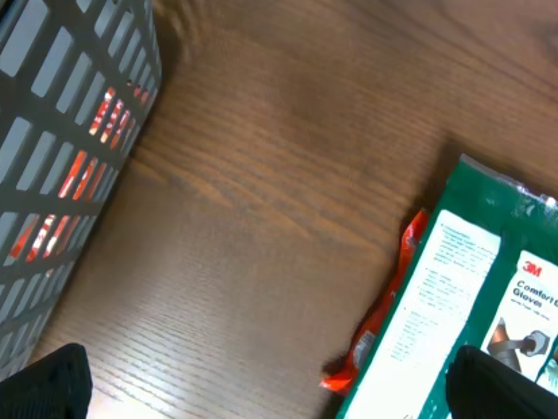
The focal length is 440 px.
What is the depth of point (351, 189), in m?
0.376
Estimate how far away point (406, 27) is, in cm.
38.7
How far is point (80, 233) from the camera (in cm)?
29.8
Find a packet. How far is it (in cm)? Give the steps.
Location: (512, 252)
Endpoints: (396, 307), (536, 375)
Size in pixels = √((536 - 396)² + (375 - 307)²) = 156 px
Actual size ≈ 12.1 cm
Distance = focal length · actual size / size in pixels = 440 · 12.1 / 156 = 34.1 cm
